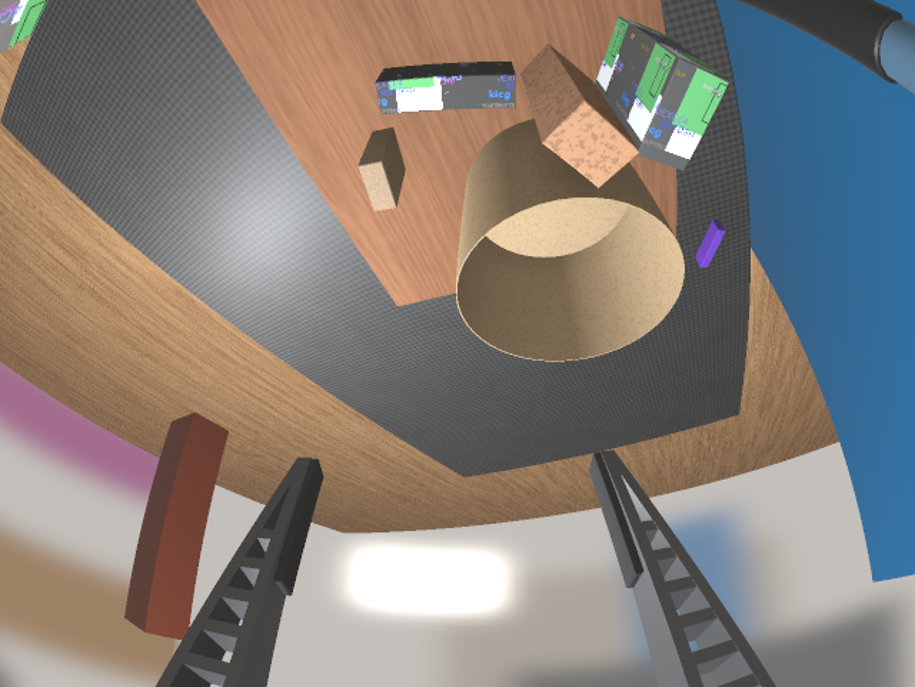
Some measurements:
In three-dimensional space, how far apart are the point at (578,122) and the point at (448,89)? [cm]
14 centimeters
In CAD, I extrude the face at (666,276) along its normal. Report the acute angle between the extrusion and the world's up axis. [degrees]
88 deg
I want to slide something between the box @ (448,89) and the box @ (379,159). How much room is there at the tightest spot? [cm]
3 centimeters
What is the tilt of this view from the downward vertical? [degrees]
54 deg
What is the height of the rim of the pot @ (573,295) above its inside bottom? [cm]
15 centimeters
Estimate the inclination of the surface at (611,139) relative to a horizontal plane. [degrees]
1 deg
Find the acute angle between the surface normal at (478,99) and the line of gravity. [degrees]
0 deg
